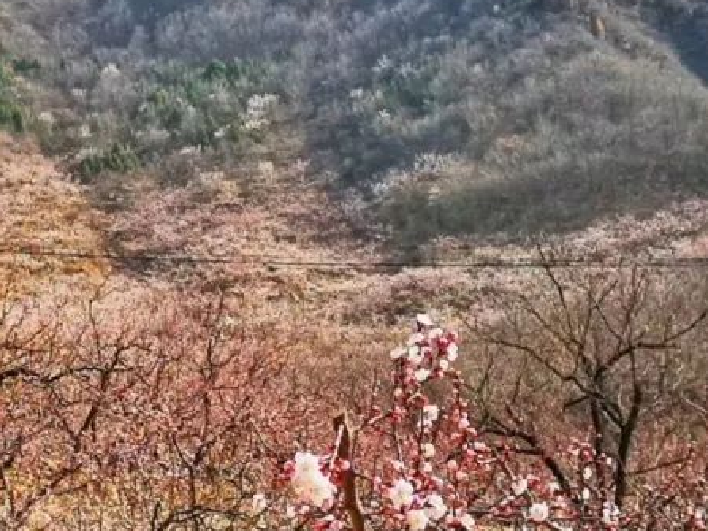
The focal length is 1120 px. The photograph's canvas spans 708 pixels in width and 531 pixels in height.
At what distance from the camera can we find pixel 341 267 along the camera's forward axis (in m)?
51.9

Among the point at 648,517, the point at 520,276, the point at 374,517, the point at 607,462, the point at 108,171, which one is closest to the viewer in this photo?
the point at 374,517

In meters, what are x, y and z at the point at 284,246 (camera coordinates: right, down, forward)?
(-3.60, -0.97, 56.94)

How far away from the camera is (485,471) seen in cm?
1207

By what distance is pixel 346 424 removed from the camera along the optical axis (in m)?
2.41

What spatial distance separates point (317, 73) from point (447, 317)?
42.2 m

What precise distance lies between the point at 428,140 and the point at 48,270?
97.5 ft

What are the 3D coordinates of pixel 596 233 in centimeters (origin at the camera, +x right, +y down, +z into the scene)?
(1093, -149, 5399)

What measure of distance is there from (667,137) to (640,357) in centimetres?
4036

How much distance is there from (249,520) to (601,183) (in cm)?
5129

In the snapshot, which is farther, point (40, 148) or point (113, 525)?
point (40, 148)

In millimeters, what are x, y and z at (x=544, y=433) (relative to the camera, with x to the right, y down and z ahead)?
(2880, 2604, 18157)

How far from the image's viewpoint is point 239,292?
4521 cm

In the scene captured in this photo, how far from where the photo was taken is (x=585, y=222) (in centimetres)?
5612

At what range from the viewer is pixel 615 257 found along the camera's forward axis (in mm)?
46032

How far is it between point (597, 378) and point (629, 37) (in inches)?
2867

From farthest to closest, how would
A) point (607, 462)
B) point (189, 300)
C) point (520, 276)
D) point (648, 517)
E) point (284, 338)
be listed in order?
point (520, 276)
point (189, 300)
point (284, 338)
point (607, 462)
point (648, 517)

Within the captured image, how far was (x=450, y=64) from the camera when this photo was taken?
246 ft

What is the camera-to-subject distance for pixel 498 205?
2296 inches

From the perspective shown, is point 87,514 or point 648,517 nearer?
point 648,517

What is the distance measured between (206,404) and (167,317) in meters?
14.4

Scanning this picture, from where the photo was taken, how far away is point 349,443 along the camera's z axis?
2.38m
